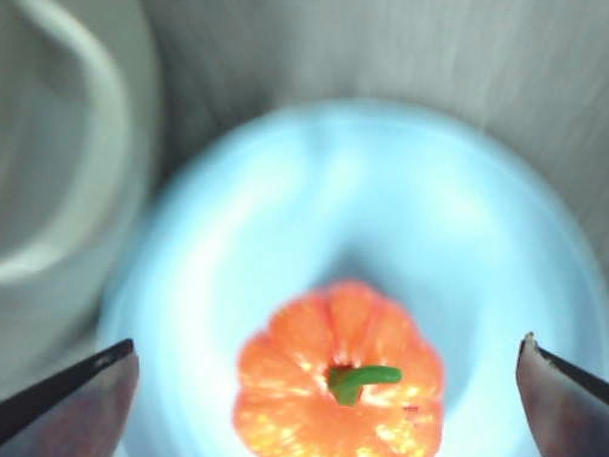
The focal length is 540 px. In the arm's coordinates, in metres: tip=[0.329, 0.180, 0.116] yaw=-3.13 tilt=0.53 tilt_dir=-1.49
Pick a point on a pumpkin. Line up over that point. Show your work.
Pumpkin: pixel (340, 408)
Going straight down, the gripper lands at: (334, 348)
Gap right in the image ≈ 0.003 m
Gap up in the image ≈ -0.019 m
Image right, in the arm's axes = (cos(yaw), sin(yaw)) = (cos(-3.13), sin(-3.13)) = (-1.000, -0.012)
Image up, in the arm's axes = (-sin(yaw), cos(yaw)) = (0.012, -1.000)
Move = gap right × image right + gap up × image up = 0.003 × (-1.000, -0.012) + (-0.019) × (0.012, -1.000) = (-0.003, 0.019) m
Goal = tip + move = (0.329, 0.180) + (-0.003, 0.019) = (0.326, 0.199) m
Distance to move = √((-0.003)² + 0.019²) = 0.019 m
Lined up before the move (within 0.02 m)? 0.019 < 0.02, so yes
